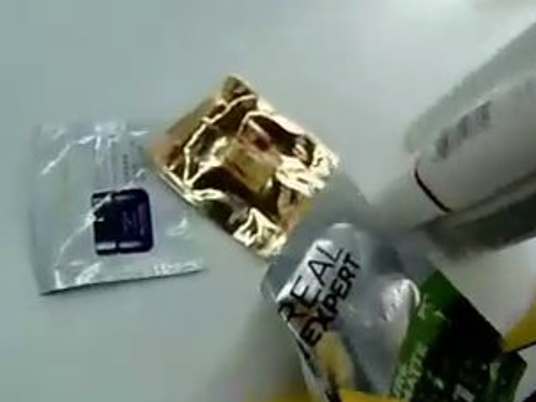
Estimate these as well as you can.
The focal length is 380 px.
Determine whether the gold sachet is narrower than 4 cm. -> no
